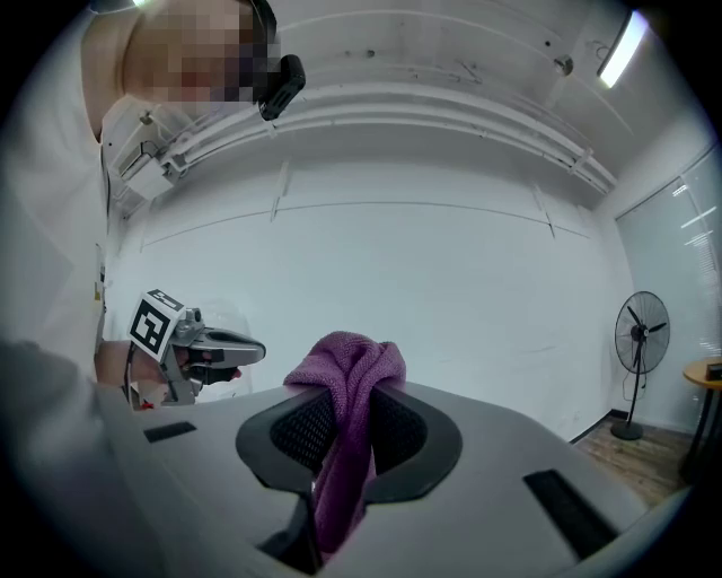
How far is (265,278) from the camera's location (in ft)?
3.628

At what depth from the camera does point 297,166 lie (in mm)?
1305

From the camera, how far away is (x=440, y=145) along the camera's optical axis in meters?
1.287

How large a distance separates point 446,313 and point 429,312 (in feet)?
0.366

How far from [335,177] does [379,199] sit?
42.7 cm

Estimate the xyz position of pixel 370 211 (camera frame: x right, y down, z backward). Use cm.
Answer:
(6.9, -54.2, -115.8)

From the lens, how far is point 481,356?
911 millimetres

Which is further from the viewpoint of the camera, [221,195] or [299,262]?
[221,195]

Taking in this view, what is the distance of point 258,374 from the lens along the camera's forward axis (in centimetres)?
96.8

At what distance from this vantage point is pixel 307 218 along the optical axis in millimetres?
1180

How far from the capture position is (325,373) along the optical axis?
0.291 ft

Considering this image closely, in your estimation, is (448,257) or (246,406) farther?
(448,257)

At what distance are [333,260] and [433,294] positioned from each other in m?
0.681

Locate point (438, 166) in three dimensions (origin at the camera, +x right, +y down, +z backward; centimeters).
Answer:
(67.2, -105.0, -122.3)

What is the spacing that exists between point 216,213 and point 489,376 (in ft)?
8.531

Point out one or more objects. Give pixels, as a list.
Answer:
- cloth [344, 428]

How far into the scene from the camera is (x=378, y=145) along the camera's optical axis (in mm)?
1307

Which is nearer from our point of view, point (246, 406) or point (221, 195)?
point (246, 406)
